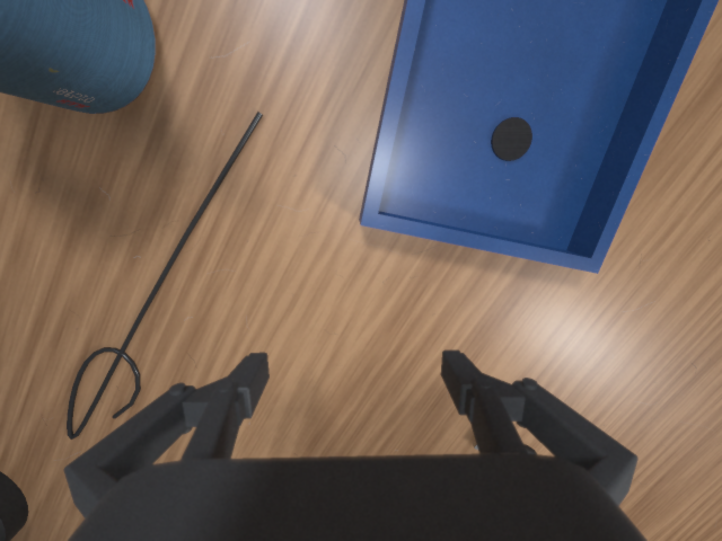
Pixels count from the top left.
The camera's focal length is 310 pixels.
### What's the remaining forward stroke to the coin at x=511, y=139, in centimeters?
7.3 centimeters

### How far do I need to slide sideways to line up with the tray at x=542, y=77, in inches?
Right: 4.0 inches

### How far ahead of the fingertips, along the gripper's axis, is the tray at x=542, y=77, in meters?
0.075 meters

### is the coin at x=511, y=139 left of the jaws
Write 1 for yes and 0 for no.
0

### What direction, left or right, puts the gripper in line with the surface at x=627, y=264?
Right

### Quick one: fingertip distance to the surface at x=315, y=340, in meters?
0.090 meters

